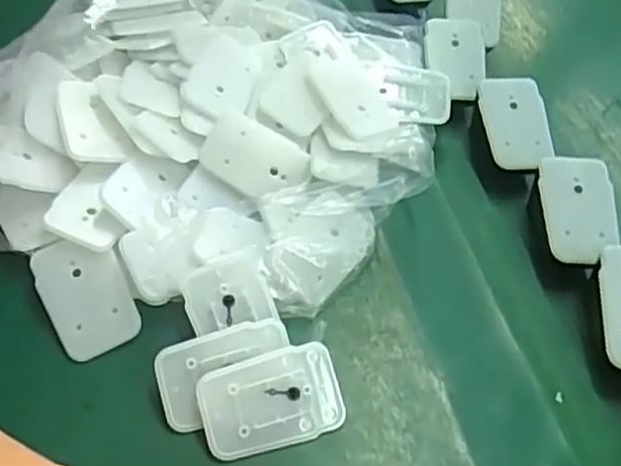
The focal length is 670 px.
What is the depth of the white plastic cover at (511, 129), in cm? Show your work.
Endpoints: (503, 78), (526, 170)
Physical size ≈ 6.4 cm
Size in the image = √((526 − 503)² + (170 − 78)²) = 95 px
Depth = focal length × physical size ÷ size in the image = 670 × 6.4 ÷ 95 = 45.1 cm
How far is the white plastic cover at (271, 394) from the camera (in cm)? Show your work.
Endpoints: (201, 421), (339, 384)
Physical size ≈ 7.1 cm
Size in the image = √((339 − 201)² + (421 − 384)²) = 143 px
Depth = focal length × physical size ÷ size in the image = 670 × 7.1 ÷ 143 = 33.3 cm
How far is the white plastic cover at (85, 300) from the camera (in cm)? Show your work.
Endpoints: (60, 241), (111, 349)
Physical size ≈ 6.6 cm
Size in the image = √((111 − 60)² + (349 − 241)²) = 119 px
Depth = focal length × physical size ÷ size in the image = 670 × 6.6 ÷ 119 = 37.2 cm
